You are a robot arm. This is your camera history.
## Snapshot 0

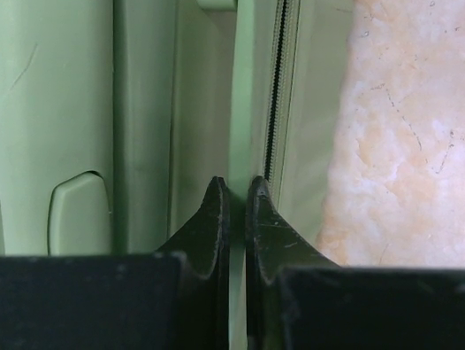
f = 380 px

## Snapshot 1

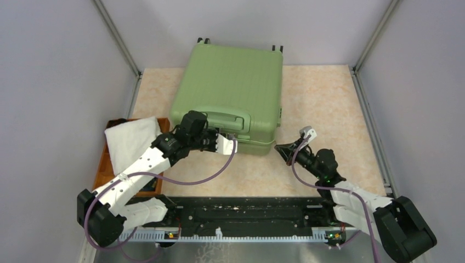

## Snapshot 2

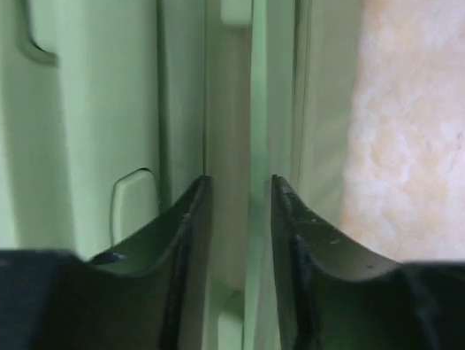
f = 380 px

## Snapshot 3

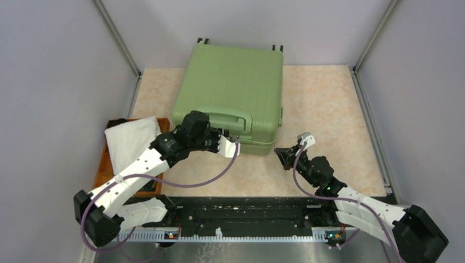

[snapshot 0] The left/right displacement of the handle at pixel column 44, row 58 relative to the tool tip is 50 mm to the left.
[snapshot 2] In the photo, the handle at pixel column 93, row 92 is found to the left of the gripper.
